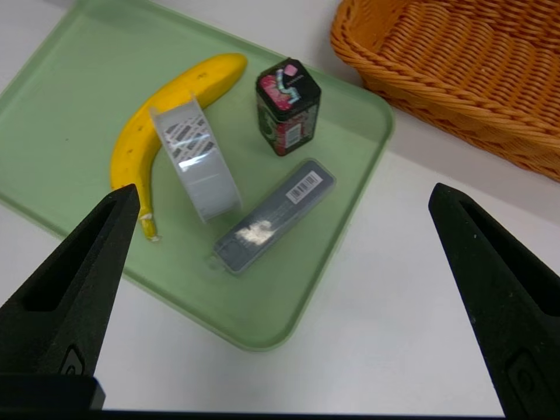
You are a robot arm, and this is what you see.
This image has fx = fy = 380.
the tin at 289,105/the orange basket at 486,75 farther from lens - the orange basket
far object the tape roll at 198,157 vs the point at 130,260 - the point at 130,260
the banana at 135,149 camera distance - 333mm
